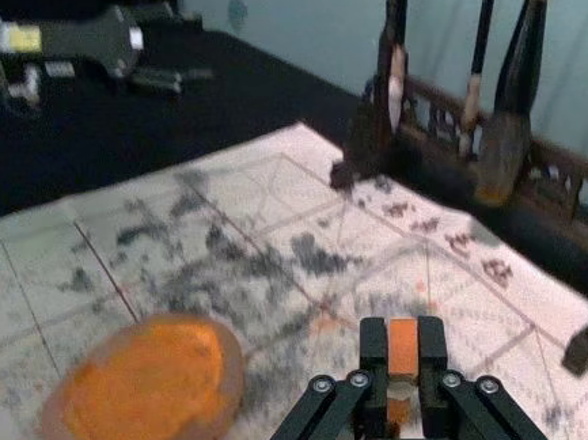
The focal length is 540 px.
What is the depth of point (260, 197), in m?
0.47
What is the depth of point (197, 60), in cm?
76.2
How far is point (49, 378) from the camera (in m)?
0.30
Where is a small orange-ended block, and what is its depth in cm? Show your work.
Position in the image: (403, 330)
Edge pixels: (403, 319), (403, 379)
Size in pixels = 379 − 319 = 60 px
True size ≈ 1.6 cm
Depth = focal length × true size / size in pixels = 540 × 1.6 / 60 = 14.4 cm
